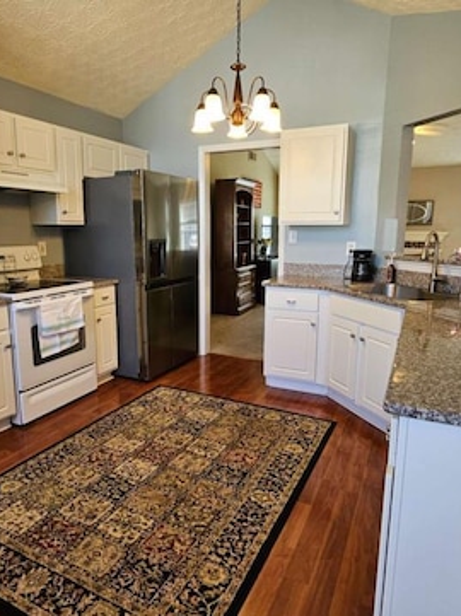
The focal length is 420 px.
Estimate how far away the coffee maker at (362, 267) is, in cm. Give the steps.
Endpoints: (360, 248), (360, 282)
Actual size ≈ 27.5 cm
Size in the image = 282 - 248 = 34 px
Depth = focal length · actual size / size in the image = 420 · 27.5 / 34 = 339.7 cm
